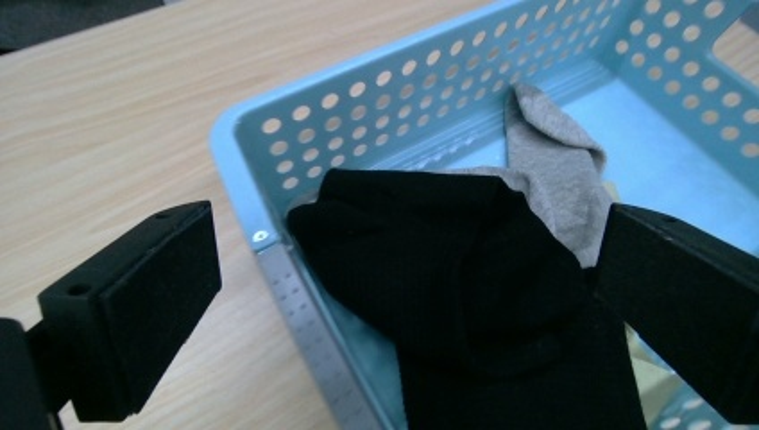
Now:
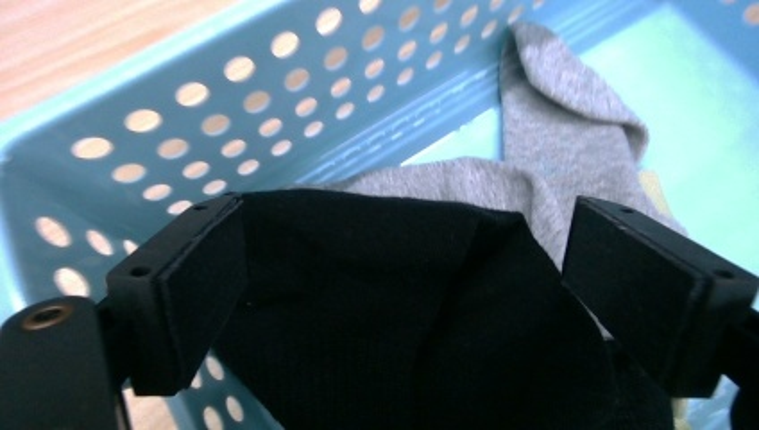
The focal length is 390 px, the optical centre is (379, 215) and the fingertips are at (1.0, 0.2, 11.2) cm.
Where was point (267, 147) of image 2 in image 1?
[352, 148]
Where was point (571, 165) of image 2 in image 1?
[555, 171]
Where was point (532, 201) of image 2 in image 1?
[529, 191]
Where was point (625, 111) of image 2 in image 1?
[590, 141]
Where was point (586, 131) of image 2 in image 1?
[564, 152]
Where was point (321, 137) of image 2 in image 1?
[384, 147]
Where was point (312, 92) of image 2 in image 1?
[388, 111]
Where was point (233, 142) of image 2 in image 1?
[337, 139]
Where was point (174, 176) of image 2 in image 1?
[298, 156]
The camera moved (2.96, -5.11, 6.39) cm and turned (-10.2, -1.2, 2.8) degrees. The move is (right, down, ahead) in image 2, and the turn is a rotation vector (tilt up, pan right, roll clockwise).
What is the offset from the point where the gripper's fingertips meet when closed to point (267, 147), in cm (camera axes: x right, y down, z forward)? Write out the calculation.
Same point in image 1: (352, 148)
Lens distortion: small
Corrected for the turn = (352, 148) rotated by (10.2, 1.2, -2.8) degrees = (354, 75)
Disparity in x = 354 - 267 = 87 px
Pixels from centre = 354 - 379 = -25 px
Depth = (focal length × move right - pixels from centre × move ahead) / disparity = (390 × 2.96 - (-25) × 6.39) / 87 = (1154.4 - (-159.75)) / 87 = 1314.15 / 87 = 15.1 cm
Right of the camera = (x - centre x) × depth / focal length = (267 - 379) × 15.1 / 390 = -4.3 cm
Down from the camera = (y - centre y) × depth / focal length = (147 - 215) × 15.1 / 390 = -2.6 cm
Offset = (right, down, depth) - fingertips = (-4.3, -2.6, 15.1) - (1.0, 0.2, 11.2) = (-5.3, -2.8, 3.9) cm
If I closed now, would that point be between the fingertips? no
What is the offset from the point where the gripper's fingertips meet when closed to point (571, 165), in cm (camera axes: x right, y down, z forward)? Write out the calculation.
Same point in image 1: (555, 171)
Lens distortion: small
Corrected for the turn = (555, 171) rotated by (10.2, 1.2, -2.8) degrees = (568, 88)
Disparity in y = 88 - 165 = -77 px
Pixels from centre = 88 - 215 = -127 px
Depth = (focal length × move down - pixels from centre × move ahead) / disparity = (390 × (-5.11) - (-127) × 6.39) / (-77) = (-1992.9 - (-811.53)) / (-77) = -1181.37 / (-77) = 15.3 cm
Right of the camera = (x - centre x) × depth / focal length = (571 - 379) × 15.3 / 390 = 7.5 cm
Down from the camera = (y - centre y) × depth / focal length = (165 - 215) × 15.3 / 390 = -2.0 cm
Offset = (right, down, depth) - fingertips = (7.5, -2.0, 15.3) - (1.0, 0.2, 11.2) = (6.5, -2.2, 4.1) cm
If I closed now, would that point be between the fingertips? no
